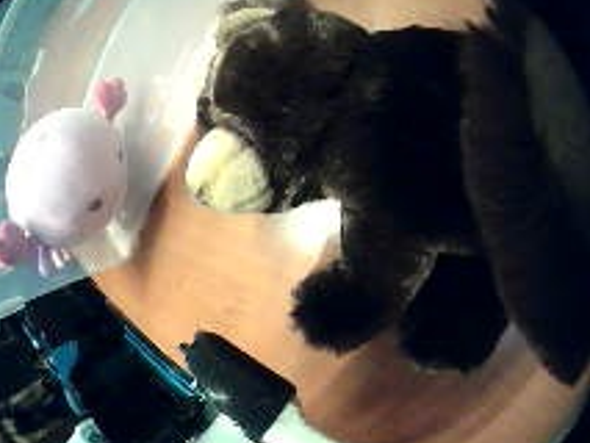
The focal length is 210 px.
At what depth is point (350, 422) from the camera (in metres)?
0.136

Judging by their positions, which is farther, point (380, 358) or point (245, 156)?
point (380, 358)

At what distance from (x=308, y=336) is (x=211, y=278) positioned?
0.324 feet

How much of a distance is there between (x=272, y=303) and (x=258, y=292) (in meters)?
0.013

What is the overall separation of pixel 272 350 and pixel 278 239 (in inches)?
3.62

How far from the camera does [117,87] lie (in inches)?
4.74

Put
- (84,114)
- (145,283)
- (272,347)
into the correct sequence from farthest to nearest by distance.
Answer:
(145,283), (272,347), (84,114)

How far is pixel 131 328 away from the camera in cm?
27.7

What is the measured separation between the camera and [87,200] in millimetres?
95

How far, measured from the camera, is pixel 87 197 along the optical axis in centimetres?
9.4

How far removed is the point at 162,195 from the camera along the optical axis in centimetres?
16.3

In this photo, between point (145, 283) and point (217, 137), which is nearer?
point (217, 137)

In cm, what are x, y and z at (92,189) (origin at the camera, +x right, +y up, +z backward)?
(-13.1, 2.7, -9.6)

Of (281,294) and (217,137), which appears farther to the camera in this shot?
(281,294)

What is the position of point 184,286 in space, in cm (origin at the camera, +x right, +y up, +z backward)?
(-10.1, -6.1, -16.8)

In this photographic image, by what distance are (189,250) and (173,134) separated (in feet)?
0.333

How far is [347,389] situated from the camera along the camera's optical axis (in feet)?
0.443

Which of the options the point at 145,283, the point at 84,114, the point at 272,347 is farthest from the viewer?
the point at 145,283

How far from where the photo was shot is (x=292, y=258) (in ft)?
0.450

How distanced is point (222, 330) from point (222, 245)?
81 mm

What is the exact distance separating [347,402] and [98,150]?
0.879 ft

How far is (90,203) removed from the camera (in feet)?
0.321

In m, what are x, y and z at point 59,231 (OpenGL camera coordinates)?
(-0.157, -0.001, -0.082)
